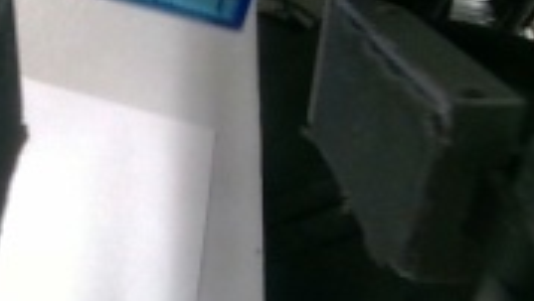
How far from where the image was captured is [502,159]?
0.092 meters

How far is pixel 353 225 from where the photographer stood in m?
0.253

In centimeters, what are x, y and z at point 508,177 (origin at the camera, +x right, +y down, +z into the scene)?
(3.0, 0.3, 9.2)

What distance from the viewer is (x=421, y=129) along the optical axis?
92 mm

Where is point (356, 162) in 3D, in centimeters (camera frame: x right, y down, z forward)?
(1.4, 0.2, 11.2)

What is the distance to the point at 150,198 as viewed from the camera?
0.763ft

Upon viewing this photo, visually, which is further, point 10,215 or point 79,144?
point 79,144

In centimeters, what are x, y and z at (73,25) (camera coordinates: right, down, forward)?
(-8.3, -5.4, 26.6)

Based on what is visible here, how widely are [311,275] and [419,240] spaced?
0.151 m

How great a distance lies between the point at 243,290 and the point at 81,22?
0.132 metres

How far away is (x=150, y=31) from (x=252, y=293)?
12.3cm

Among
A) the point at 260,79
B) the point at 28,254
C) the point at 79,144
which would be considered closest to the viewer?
the point at 28,254

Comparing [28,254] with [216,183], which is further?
[216,183]

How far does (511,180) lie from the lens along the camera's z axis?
9.1cm

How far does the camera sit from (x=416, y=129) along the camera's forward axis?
93 mm

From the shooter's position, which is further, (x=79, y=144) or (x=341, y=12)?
(x=79, y=144)

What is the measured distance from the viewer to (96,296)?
204 mm

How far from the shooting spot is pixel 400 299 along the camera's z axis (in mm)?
240

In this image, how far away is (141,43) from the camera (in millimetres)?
275

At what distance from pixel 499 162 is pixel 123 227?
154 mm

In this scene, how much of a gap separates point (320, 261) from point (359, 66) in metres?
0.151

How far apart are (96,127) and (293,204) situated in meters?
0.082

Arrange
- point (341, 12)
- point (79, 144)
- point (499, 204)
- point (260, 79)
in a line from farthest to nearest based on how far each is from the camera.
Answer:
point (260, 79) > point (79, 144) > point (341, 12) > point (499, 204)
